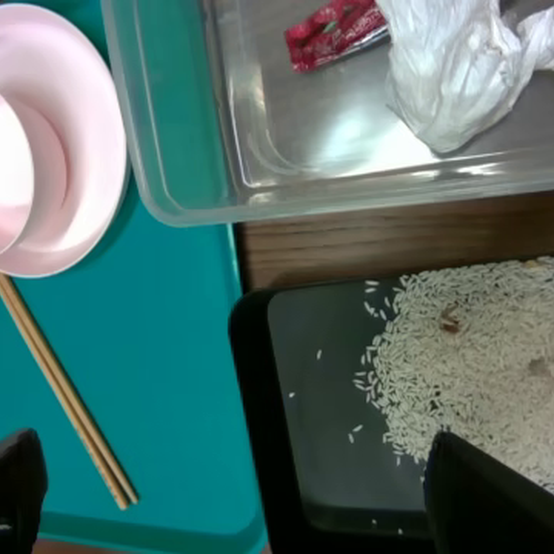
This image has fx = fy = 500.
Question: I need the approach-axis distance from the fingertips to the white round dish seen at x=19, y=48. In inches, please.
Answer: 12.5

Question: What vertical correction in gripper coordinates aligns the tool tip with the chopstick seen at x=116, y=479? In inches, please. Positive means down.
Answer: 9.3

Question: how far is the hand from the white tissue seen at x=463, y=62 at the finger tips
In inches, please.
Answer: 7.8

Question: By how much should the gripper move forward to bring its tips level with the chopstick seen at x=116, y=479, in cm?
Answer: 21.6

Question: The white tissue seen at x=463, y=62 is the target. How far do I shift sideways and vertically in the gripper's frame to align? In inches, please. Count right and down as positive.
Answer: 3.9, -2.6

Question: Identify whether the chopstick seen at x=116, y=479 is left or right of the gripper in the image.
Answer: left

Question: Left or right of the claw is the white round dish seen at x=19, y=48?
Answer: left

